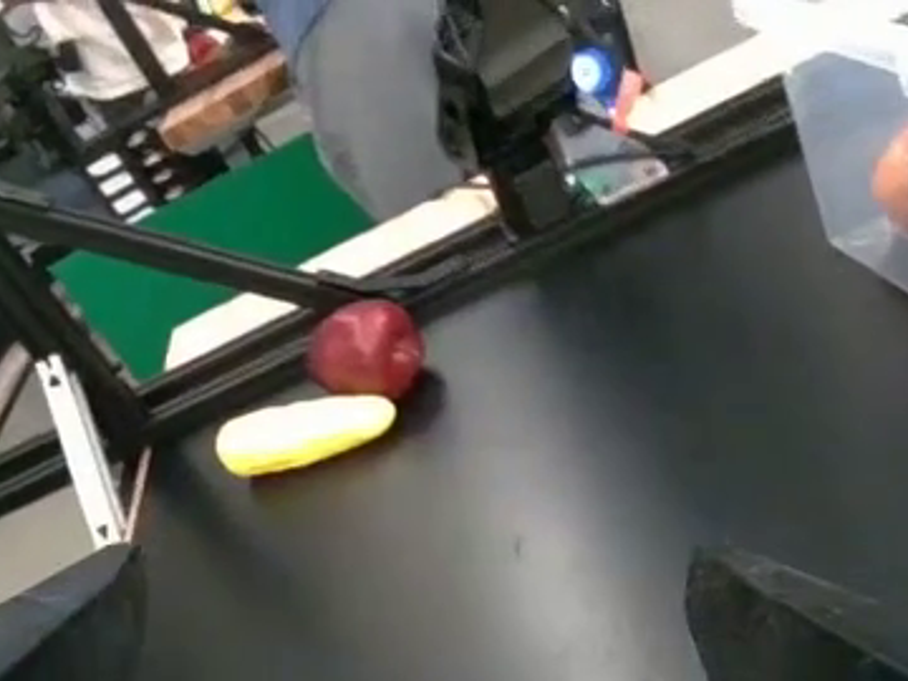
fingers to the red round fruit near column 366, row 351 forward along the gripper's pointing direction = 412 mm
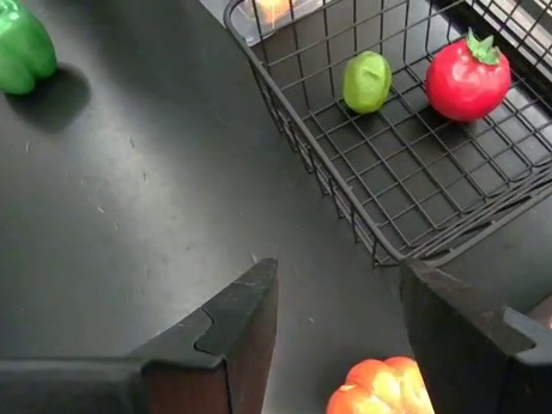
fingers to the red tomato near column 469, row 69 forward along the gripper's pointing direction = 243 mm
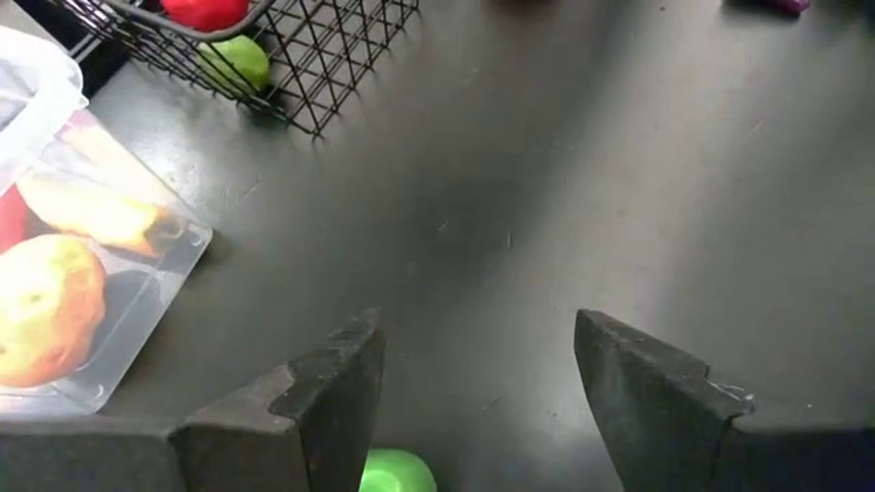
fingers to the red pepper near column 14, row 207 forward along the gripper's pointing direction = 91 mm
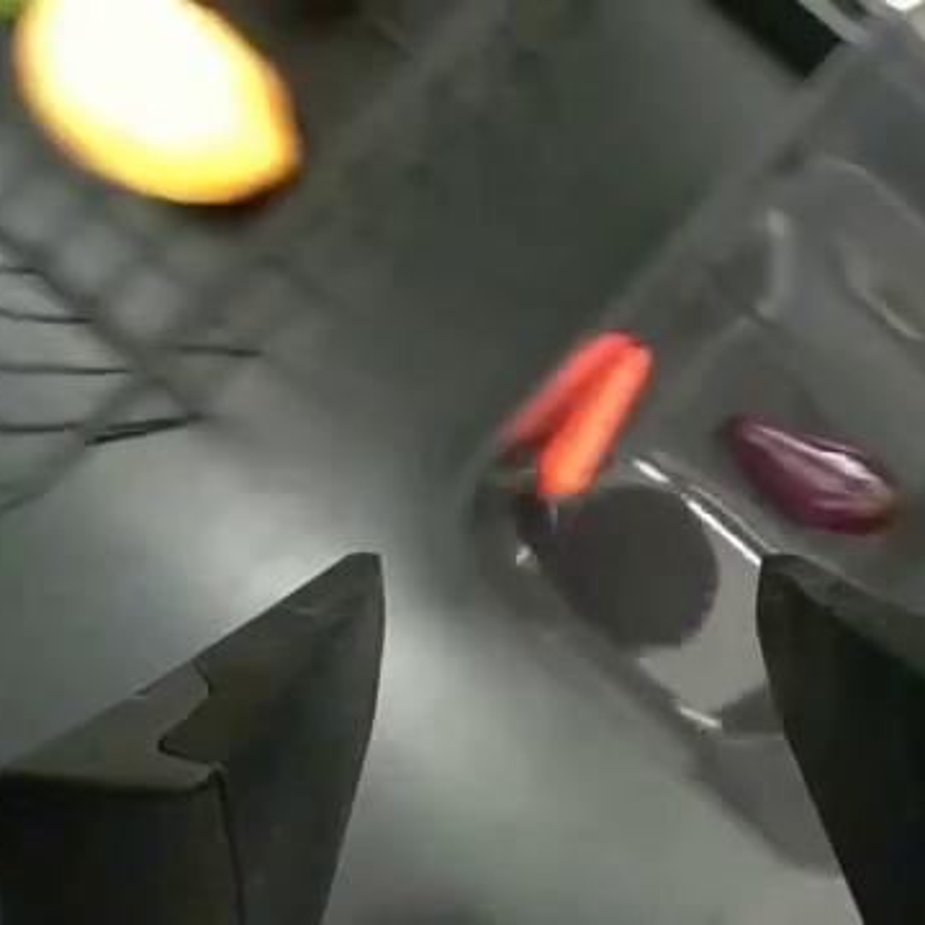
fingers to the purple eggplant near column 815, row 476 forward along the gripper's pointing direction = 152 mm
